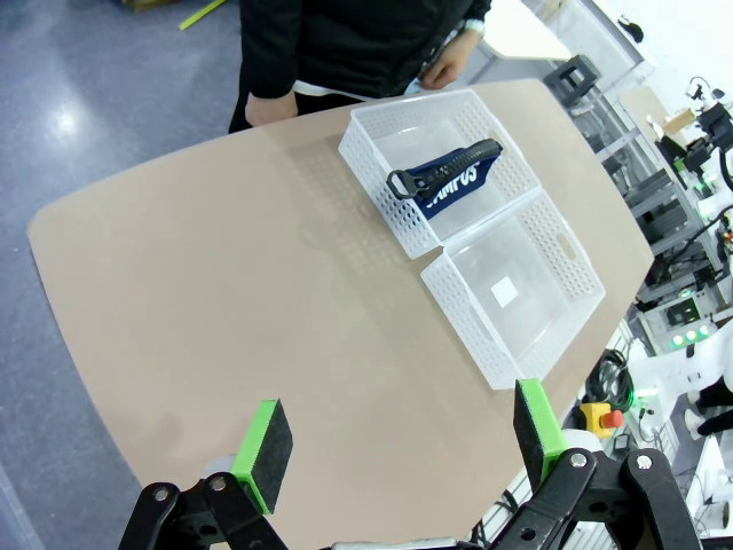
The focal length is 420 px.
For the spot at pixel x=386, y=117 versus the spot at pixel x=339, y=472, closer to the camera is the spot at pixel x=339, y=472.
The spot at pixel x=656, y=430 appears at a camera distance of 858 mm.
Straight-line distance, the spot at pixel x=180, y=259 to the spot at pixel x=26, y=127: 1510 mm.
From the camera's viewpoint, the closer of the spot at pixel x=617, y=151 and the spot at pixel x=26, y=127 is the spot at pixel x=26, y=127.
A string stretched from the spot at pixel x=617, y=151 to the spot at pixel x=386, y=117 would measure 2474 mm.
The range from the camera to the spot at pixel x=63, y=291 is 348 mm.
